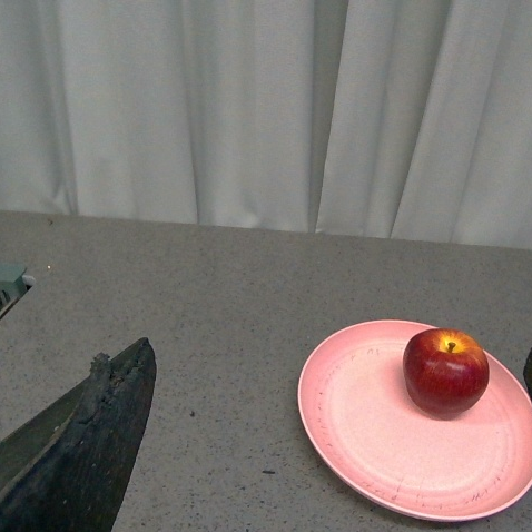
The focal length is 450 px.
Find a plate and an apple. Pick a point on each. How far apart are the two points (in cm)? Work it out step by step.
Plate: at (463, 468), depth ≈ 38.7 cm
Apple: at (445, 364), depth ≈ 39.9 cm
Offset in the image plane ≈ 9.0 cm
Depth offset = 39.9 − 38.7 = 1.2 cm
Distance = √(offset in the image plane² + depth offset²) = √(9.0² + 1.2²) = 9.1 cm
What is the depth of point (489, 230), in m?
0.730
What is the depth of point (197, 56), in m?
0.616
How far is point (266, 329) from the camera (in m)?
0.532
